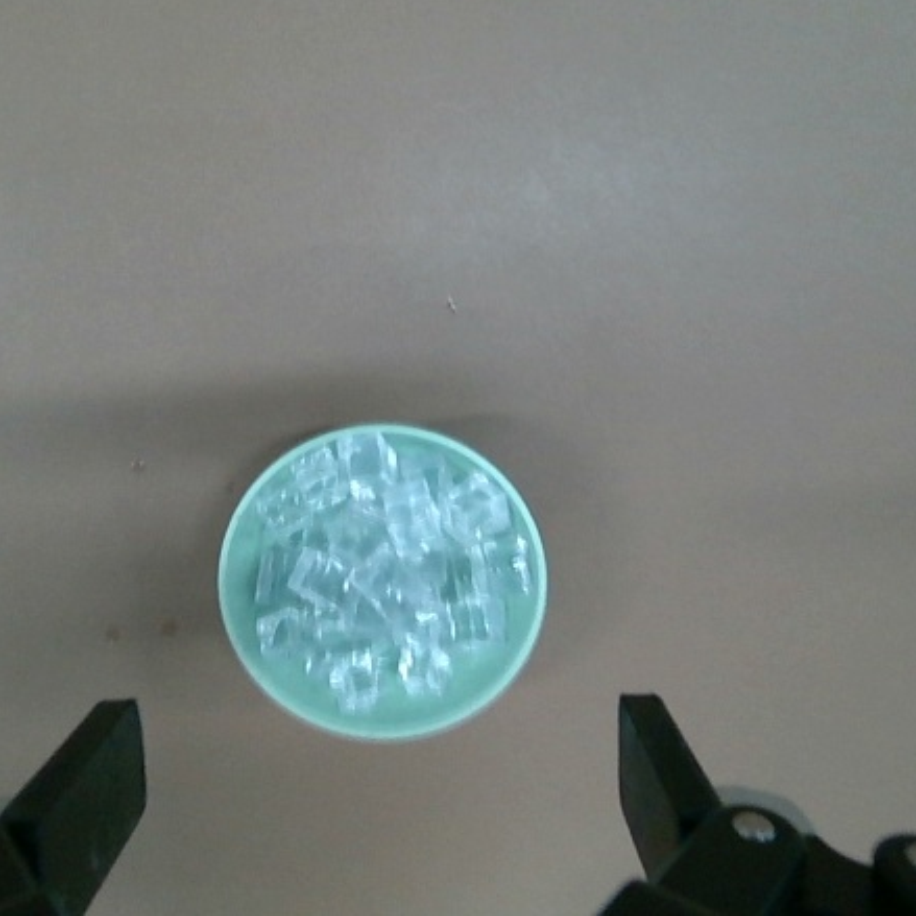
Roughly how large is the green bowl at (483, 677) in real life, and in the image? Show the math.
Real size ≈ 13.4 cm
Edge pixels: (220, 582), (545, 582)
Size in the image = 545 − 220 = 325 px
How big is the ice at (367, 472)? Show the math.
Real size ≈ 3.0 cm
Edge pixels: (367, 432), (367, 501)
Size in the image = 501 − 432 = 69 px
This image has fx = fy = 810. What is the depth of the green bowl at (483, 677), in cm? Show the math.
Depth = focal length × real size ÷ size in the image = 810 × 13.4 ÷ 325 = 33.4 cm
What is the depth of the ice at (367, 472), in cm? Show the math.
Depth = focal length × real size ÷ size in the image = 810 × 3.0 ÷ 69 = 35.2 cm
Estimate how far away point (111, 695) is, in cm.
39.4
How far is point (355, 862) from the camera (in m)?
0.411
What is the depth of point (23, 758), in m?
0.399
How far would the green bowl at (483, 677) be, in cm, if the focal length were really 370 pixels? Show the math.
Depth = focal length × real size ÷ size in the image = 370 × 13.4 ÷ 325 = 15.3 cm
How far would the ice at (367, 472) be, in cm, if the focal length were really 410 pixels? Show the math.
Depth = focal length × real size ÷ size in the image = 410 × 3.0 ÷ 69 = 17.8 cm
